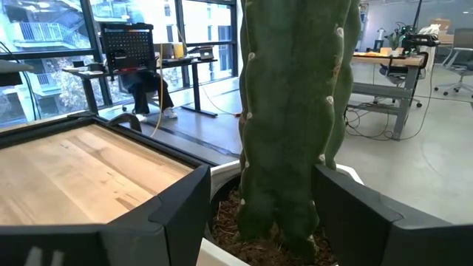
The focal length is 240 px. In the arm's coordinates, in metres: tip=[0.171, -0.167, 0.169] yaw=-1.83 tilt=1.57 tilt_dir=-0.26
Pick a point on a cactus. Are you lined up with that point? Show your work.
Cactus: pixel (295, 111)
Where the gripper would land if lowered vertically: below the picture
Error right in the picture ~ 0.020 m
Error up in the picture ~ 0.033 m
Picture right, in the arm's axes = (cos(yaw), sin(yaw)) = (cos(-1.83), sin(-1.83)) = (-0.256, -0.967)
Picture up, in the arm's axes = (-sin(yaw), cos(yaw)) = (0.967, -0.256)
Move = error right * picture right + error up * picture up = 0.020 * (-0.256, -0.967) + 0.033 * (0.967, -0.256) = (0.027, -0.028) m
Goal = tip + move = (0.171, -0.167) + (0.027, -0.028) = (0.198, -0.195) m
Length of the move = sqrt(0.027**2 + (-0.028)**2) = 0.039 m
Lined up (within 0.02 m)? 0.039 >= 0.02, so no
